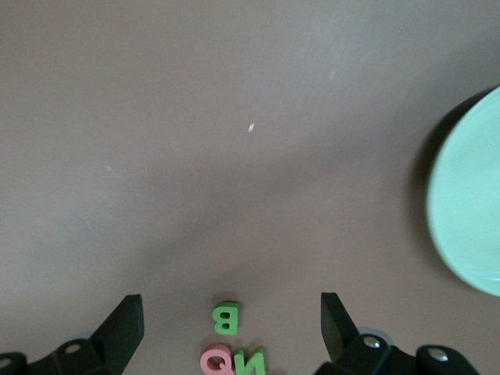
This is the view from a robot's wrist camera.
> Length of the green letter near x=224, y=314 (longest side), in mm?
I'd put the green letter near x=224, y=314 at 34 mm.
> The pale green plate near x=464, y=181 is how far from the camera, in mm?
Estimated at 271 mm.
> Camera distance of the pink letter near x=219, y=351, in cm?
30.3 cm.
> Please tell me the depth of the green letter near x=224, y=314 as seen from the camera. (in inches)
It's roughly 11.9 in from the lens.
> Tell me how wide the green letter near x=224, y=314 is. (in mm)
Just about 24 mm.
